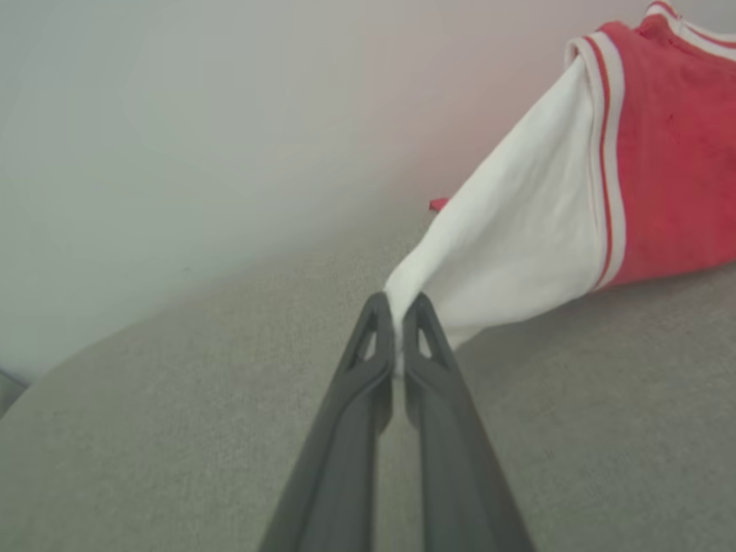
(1) closer one? the point at (x=346, y=7) / the point at (x=669, y=465)
Solution: point at (x=669, y=465)
(2) what is distance of the pale wall @ (x=129, y=108) to the camera
[m] Just the number.
Solution: 0.382
(3) If I'm looking through this camera, how far away is the point at (x=570, y=546) in m? Just the number.
Solution: 0.159
